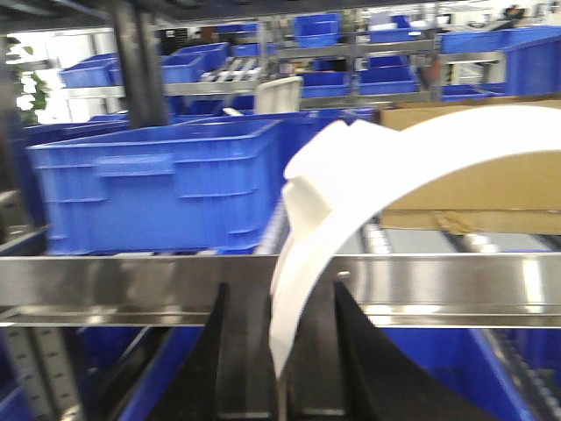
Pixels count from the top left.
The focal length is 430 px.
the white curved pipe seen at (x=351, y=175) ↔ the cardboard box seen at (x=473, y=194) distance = 25 in
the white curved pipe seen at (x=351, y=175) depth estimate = 4 in
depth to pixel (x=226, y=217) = 24 in
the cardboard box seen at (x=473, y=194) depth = 26 in
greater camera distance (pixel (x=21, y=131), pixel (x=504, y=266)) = pixel (x=21, y=131)
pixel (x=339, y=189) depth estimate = 4 in
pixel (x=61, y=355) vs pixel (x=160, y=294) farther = pixel (x=61, y=355)
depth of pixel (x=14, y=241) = 27 in
